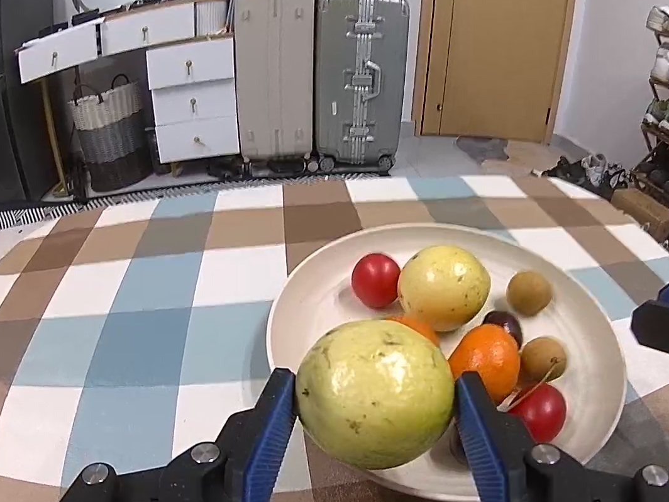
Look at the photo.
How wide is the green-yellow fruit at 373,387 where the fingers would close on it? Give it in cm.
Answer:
4.7 cm
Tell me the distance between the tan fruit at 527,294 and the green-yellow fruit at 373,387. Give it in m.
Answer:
0.184 m
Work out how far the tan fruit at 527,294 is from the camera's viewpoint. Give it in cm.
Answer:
25.2 cm
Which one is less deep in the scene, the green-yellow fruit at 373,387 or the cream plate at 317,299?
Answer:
The green-yellow fruit
